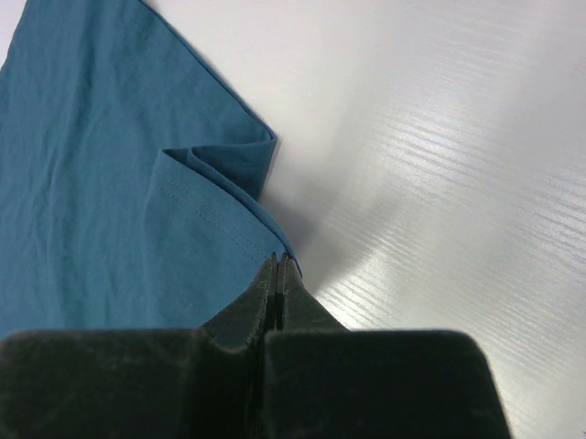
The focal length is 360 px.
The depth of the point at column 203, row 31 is 9.8 in.
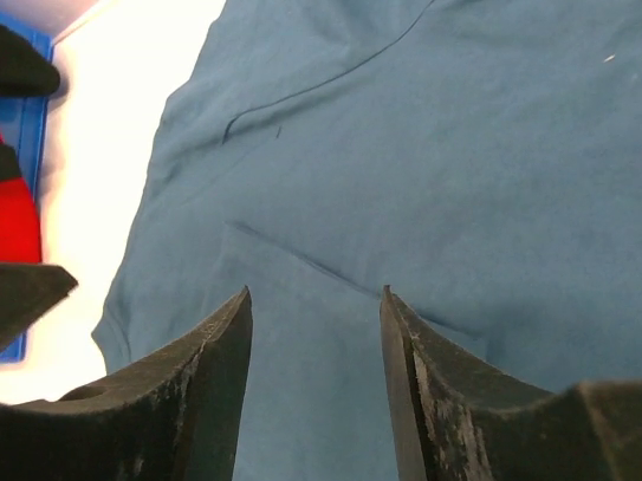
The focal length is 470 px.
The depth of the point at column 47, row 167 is 17.8 in.
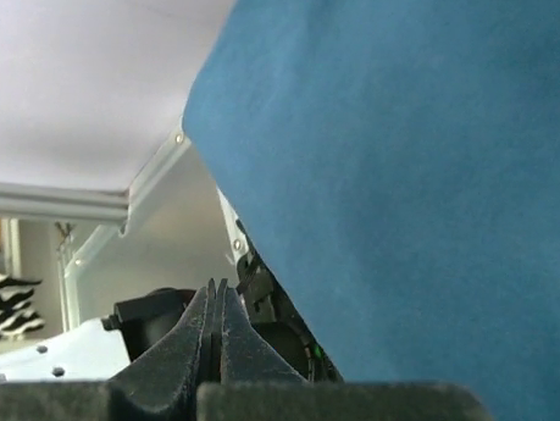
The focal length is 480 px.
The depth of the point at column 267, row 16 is 9.7 in.
